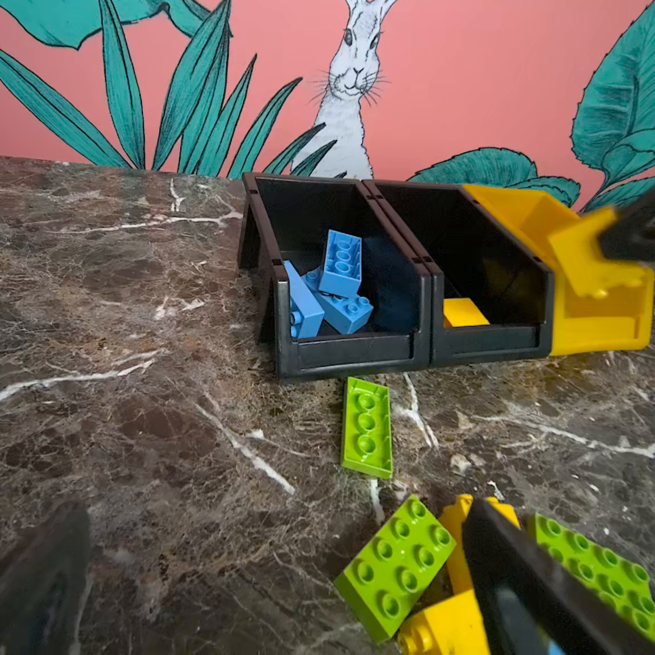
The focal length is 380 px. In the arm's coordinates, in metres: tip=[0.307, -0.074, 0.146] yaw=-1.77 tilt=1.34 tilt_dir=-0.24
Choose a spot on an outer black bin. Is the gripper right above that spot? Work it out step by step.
Outer black bin: pixel (351, 351)
Where the gripper would land: (219, 648)
Offset right in the picture ≈ 0.077 m
Offset up in the picture ≈ 0.149 m
Picture right, in the arm's axes = (cos(yaw), sin(yaw)) = (cos(-1.77), sin(-1.77)) = (-0.198, -0.980)
Picture up, in the arm's axes = (-sin(yaw), cos(yaw)) = (0.980, -0.198)
Move = offset right · picture right + offset up · picture up = 0.077 · (-0.198, -0.980) + 0.149 · (0.980, -0.198) = (0.131, -0.105) m
Goal = tip + move = (0.307, -0.074) + (0.131, -0.105) = (0.438, -0.179) m
Distance to move = √(0.131² + (-0.105)²) = 0.168 m
Lined up (within 0.02 m)? 0.168 ≥ 0.02, so no
